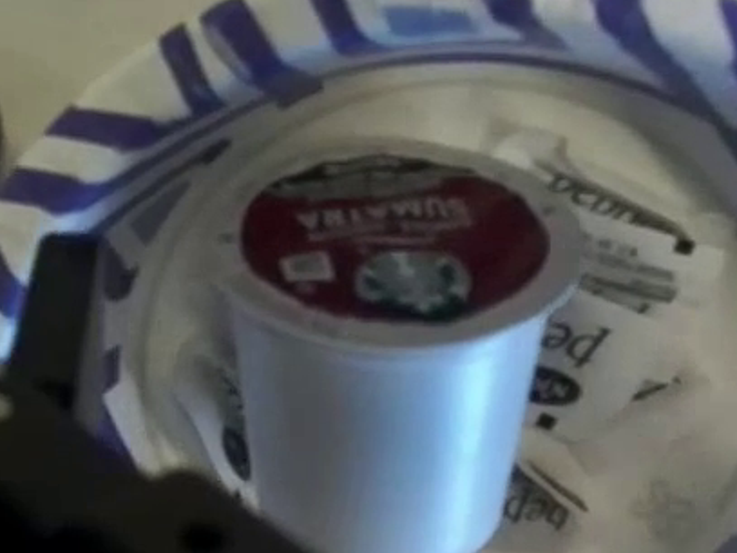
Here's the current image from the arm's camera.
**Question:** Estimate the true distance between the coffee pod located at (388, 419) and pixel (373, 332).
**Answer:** 0.013 metres.

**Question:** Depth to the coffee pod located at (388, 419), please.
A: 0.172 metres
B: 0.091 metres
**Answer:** A

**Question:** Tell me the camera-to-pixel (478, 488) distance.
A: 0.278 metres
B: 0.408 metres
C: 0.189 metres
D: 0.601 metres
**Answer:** C

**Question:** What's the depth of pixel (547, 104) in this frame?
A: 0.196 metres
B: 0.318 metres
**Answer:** A

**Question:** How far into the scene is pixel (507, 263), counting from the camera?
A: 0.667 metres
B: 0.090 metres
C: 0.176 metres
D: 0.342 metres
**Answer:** C

